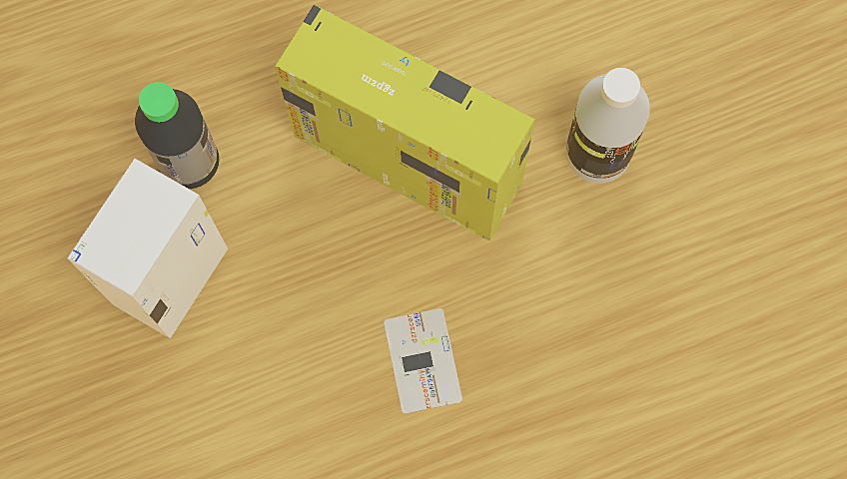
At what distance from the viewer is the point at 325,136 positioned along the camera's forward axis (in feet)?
4.03

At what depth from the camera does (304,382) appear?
4.010ft

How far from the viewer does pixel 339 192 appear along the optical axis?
4.166 feet

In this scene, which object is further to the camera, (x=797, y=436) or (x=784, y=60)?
(x=784, y=60)

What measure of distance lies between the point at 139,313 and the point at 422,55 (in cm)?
36.0

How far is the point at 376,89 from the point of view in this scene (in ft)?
3.66

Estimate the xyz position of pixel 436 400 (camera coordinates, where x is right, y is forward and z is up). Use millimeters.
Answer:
(12, 1216, -141)

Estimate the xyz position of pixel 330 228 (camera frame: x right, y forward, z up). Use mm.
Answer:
(-85, 1261, 10)

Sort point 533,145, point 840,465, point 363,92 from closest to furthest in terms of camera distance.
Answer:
point 363,92 < point 840,465 < point 533,145

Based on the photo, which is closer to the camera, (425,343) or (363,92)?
(363,92)

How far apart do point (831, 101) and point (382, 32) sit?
425 millimetres

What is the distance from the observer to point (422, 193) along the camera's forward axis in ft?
4.03

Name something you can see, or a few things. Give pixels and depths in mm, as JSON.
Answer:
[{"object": "box", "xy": [150, 247], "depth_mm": 1086}]

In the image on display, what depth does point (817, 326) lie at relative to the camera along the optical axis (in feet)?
4.04

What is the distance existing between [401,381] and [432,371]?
29 mm

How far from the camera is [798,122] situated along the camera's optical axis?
128.5 cm

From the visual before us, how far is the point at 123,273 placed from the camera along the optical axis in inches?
42.56

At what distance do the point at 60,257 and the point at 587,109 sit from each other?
0.49m
